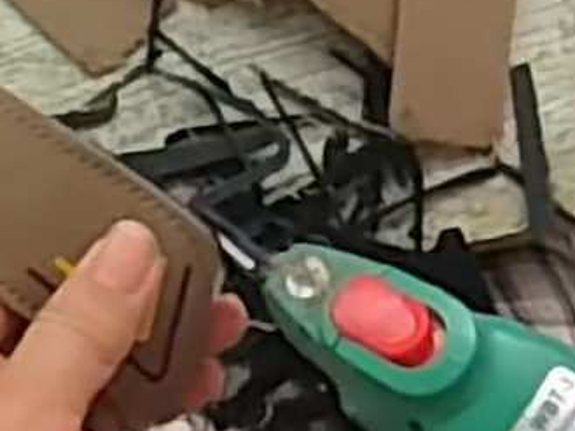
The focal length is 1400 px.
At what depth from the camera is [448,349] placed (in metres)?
0.282

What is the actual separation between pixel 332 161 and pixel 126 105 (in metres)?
0.064

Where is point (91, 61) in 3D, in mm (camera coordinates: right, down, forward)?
(-59, -47, 422)

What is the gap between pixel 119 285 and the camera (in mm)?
307

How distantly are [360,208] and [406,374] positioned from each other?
0.131m

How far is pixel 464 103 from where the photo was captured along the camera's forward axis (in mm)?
413

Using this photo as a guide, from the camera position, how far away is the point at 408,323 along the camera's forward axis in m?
0.288

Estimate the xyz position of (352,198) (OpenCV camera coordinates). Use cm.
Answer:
(1.9, -0.5, 41.0)

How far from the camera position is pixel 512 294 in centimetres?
43.0

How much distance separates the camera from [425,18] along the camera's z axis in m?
0.408

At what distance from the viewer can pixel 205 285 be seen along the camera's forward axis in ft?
1.047

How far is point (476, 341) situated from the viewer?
282 mm

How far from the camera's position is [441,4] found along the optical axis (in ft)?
1.348

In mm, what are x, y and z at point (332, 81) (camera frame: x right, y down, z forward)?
(14, -41, 426)
